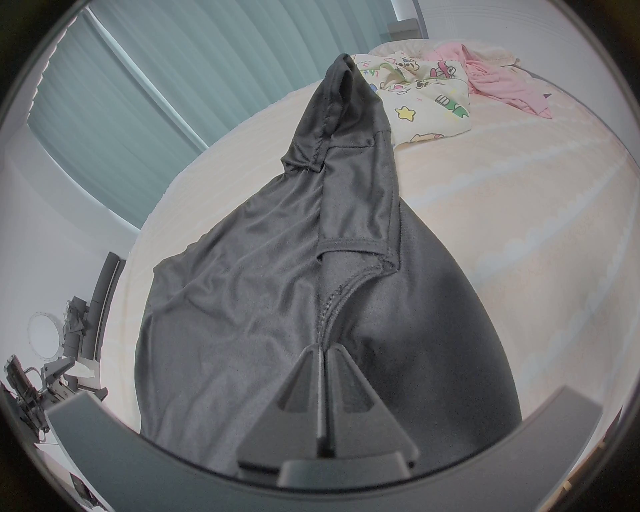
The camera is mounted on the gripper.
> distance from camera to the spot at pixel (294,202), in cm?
Close to 18.9 cm.
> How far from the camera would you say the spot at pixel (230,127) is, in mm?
Estimated at 1094 mm.
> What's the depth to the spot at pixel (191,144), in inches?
Approximately 42.9 in.
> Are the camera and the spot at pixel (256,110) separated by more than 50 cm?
yes
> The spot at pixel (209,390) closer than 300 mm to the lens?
yes
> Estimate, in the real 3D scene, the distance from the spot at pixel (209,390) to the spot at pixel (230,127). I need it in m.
Estimated: 1.638 m.
